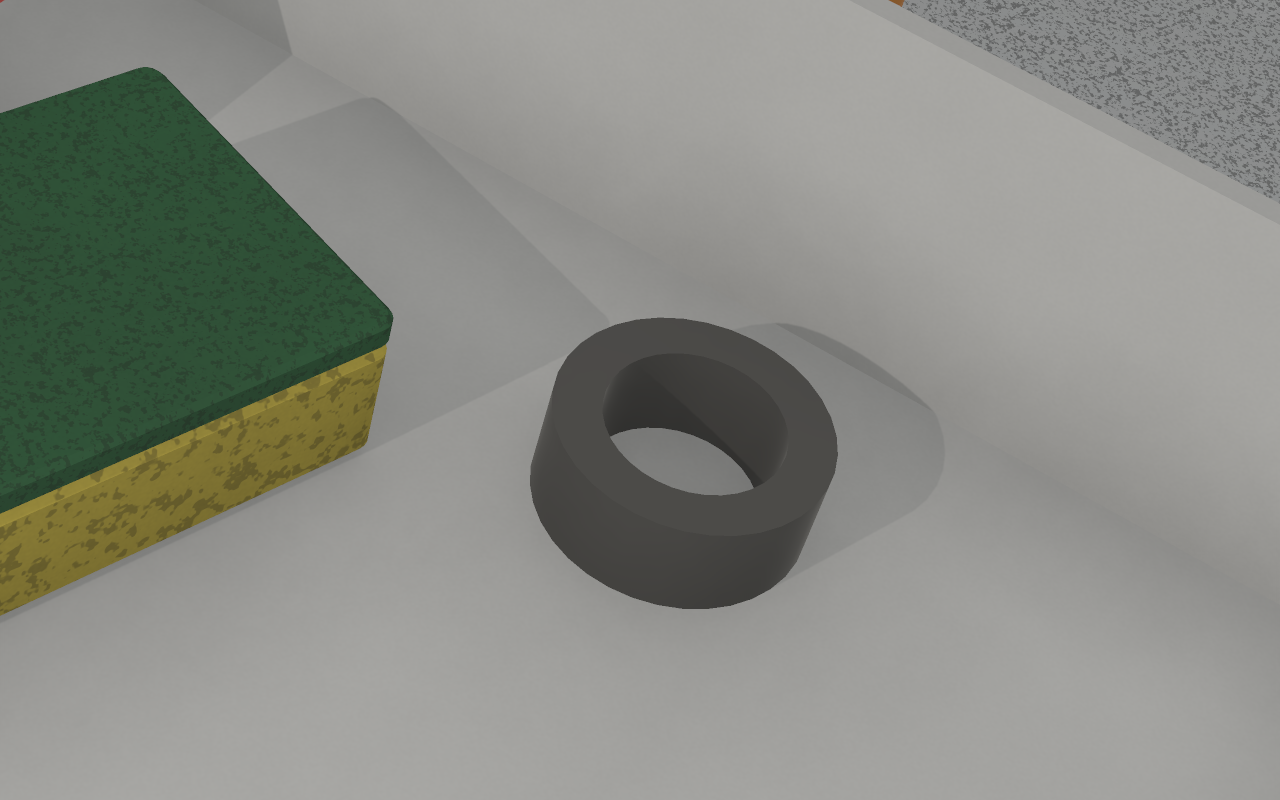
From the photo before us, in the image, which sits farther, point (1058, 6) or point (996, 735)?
point (1058, 6)

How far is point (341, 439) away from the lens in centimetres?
39.4

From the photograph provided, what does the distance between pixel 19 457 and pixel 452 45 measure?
5.47 inches

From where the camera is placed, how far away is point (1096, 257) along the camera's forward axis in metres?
0.404

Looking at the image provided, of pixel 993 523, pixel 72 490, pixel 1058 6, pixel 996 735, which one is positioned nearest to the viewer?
pixel 72 490

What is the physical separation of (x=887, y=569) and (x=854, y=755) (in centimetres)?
4.1

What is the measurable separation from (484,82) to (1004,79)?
0.347 feet

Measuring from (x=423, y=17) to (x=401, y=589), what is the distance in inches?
4.74

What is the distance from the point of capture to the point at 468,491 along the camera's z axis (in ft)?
1.319

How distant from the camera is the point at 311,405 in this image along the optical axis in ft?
1.250

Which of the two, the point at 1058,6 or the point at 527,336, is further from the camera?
the point at 1058,6

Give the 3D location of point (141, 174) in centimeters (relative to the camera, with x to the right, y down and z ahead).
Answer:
(-8.2, -3.7, 39.1)

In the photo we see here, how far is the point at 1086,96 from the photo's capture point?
1770 mm

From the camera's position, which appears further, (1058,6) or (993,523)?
(1058,6)

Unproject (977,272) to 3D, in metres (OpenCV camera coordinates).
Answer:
(0.059, -0.022, 0.418)

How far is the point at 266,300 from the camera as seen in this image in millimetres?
378

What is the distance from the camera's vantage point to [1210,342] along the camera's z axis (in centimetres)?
40.3

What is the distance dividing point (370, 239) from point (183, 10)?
71mm

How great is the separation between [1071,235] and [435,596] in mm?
123

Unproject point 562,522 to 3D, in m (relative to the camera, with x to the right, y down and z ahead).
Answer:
(-0.013, 0.020, 0.394)

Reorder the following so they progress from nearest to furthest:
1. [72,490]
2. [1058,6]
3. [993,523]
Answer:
[72,490] → [993,523] → [1058,6]

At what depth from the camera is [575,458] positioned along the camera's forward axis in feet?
1.268

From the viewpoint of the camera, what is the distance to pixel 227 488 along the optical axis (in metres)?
0.381
